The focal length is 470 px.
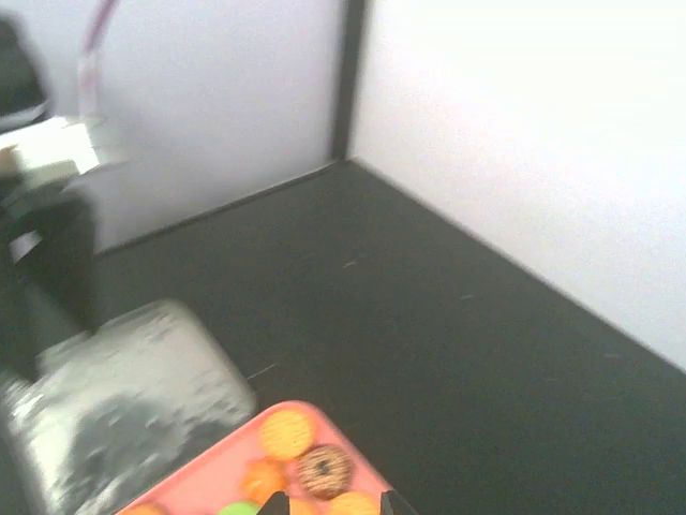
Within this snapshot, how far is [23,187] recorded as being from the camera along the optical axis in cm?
25.0

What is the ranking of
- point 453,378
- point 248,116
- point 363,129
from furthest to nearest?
1. point 363,129
2. point 248,116
3. point 453,378

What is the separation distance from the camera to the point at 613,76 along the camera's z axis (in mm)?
491

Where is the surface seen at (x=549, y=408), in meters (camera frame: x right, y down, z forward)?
(0.211, 0.154, 0.478)

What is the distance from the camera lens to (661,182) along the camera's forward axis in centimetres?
49.6

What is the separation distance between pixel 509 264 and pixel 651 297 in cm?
16.8

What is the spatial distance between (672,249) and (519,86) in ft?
0.83

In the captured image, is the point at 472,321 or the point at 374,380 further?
the point at 472,321

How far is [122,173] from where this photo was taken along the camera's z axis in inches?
23.92

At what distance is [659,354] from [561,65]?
0.36 m

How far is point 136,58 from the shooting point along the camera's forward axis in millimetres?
542

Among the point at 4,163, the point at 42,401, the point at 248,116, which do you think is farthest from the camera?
the point at 248,116

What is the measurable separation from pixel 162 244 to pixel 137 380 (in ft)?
0.69

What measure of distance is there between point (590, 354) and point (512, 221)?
0.664 feet

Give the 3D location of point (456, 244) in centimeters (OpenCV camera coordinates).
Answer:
(16.1, -1.9, 67.0)

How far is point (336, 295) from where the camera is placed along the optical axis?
56.5cm

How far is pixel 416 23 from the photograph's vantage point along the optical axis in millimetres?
645

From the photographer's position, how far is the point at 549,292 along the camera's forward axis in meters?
0.61

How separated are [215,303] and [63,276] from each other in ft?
0.78

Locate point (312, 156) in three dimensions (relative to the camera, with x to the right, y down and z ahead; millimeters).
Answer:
(-56, -183, 837)

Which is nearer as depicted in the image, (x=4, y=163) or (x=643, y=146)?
(x=4, y=163)

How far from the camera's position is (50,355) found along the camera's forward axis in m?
0.45

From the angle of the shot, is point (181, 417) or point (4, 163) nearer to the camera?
point (4, 163)
